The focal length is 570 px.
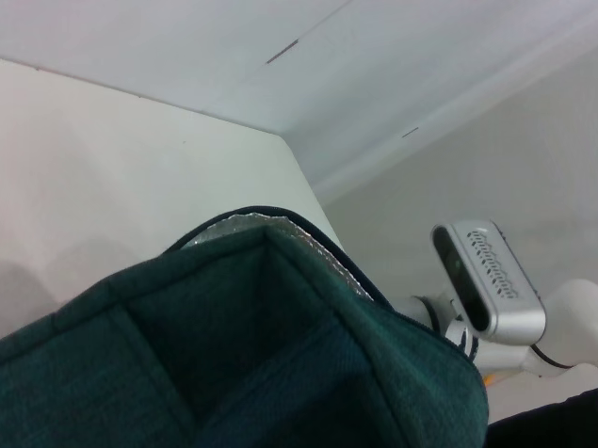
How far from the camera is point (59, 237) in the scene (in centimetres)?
39.6

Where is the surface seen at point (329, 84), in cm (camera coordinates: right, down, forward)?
(4.1, -19.3, 79.3)

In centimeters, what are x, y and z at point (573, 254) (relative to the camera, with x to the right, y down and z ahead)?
(66.2, 7.4, 140.7)

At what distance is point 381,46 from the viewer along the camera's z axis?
2.476 ft

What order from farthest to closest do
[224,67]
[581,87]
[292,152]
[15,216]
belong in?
[581,87]
[292,152]
[224,67]
[15,216]

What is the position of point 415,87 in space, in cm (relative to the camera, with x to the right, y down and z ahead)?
(19.8, -23.3, 98.1)

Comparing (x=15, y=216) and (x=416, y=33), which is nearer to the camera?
(x=15, y=216)

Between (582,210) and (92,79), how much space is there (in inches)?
48.02

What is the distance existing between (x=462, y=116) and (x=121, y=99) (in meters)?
0.957

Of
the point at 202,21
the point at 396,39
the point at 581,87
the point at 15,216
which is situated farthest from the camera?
the point at 581,87

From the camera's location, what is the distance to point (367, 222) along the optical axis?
5.017 ft

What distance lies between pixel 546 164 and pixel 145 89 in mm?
1088

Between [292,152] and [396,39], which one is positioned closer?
[396,39]

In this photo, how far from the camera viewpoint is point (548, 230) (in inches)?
55.48

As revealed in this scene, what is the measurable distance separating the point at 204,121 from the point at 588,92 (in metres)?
1.006

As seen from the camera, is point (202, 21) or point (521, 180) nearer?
point (202, 21)

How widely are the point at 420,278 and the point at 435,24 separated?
869 mm

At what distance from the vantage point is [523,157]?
138.6cm

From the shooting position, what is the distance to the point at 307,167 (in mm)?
1153

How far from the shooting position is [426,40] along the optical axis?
31.75 inches

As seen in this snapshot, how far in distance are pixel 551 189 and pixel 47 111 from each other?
4.037 feet

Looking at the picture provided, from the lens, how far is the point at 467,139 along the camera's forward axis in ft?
4.630

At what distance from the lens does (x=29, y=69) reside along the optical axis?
45.3 centimetres
